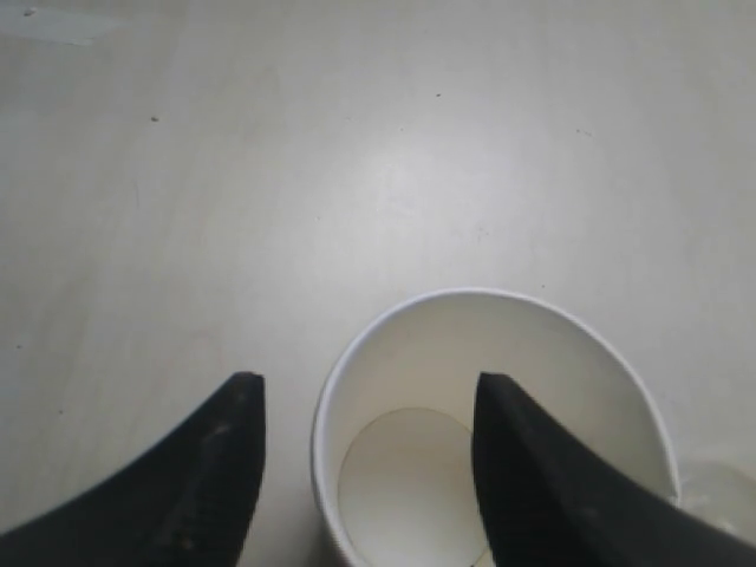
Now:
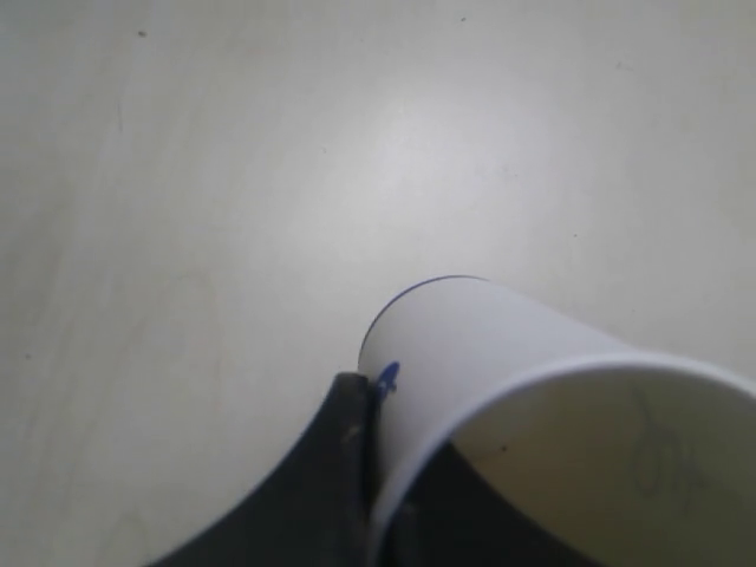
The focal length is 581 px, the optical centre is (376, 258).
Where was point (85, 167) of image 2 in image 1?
[107, 240]
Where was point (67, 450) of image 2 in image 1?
hidden
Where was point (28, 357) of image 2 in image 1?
[61, 412]
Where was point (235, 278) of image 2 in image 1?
[240, 335]
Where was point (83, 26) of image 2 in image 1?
[102, 114]
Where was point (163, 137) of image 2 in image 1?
[175, 211]
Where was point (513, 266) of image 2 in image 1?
hidden
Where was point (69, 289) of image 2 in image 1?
[95, 351]
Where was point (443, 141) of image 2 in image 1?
[422, 204]
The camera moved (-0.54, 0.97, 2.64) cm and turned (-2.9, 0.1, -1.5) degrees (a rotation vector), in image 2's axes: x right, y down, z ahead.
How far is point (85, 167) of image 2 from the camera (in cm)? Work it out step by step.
Same point in image 1: (107, 240)
Lens distortion: small
With the camera's turn undone = (107, 240) rotated by (2.9, -0.1, 1.5) degrees = (106, 203)
Disparity in y = 203 - 167 = 36 px
Pixels from centre = 203 - 258 = -55 px
Depth = (focal length * move down - pixels from centre * move ahead) / disparity = (581 * 0.97 - (-55) * 2.64) / 36 = (563.57 - (-145.2)) / 36 = 708.77 / 36 = 19.7 cm
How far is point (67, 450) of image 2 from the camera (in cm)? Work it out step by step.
Same point in image 1: hidden, so can't triangulate
Depth by eye ≈ 15.9 cm
